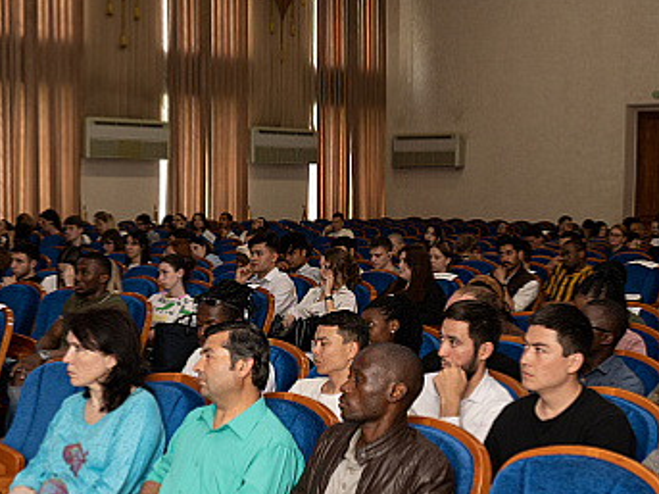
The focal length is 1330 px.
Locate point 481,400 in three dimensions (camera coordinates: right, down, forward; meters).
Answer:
(0.49, 0.50, 4.29)

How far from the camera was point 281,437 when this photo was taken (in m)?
3.63

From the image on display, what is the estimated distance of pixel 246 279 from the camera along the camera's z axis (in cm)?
883

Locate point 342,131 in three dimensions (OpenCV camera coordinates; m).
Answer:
(0.23, -1.94, 22.54)

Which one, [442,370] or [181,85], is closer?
[442,370]

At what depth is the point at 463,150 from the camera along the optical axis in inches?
878

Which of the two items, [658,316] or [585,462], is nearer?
[585,462]

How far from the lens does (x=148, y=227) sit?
15459 mm

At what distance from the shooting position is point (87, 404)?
411 cm

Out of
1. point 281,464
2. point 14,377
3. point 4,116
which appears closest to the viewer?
point 281,464

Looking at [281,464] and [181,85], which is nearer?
[281,464]

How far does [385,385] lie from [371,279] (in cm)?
602

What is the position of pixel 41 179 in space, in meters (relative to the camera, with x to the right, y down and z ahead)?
(-4.04, -0.94, 18.62)

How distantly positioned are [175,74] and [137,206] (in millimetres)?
2087

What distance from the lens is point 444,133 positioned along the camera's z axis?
2245 cm

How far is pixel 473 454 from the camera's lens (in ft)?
10.9

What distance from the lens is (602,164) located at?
67.3 feet

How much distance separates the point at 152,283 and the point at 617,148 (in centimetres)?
1283

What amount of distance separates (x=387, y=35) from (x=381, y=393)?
2012 cm

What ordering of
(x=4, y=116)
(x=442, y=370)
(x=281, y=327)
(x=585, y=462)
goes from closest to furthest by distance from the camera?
(x=585, y=462) < (x=442, y=370) < (x=281, y=327) < (x=4, y=116)

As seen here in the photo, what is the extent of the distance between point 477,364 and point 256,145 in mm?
16840

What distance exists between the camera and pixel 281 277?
336 inches

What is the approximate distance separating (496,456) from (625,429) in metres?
0.41
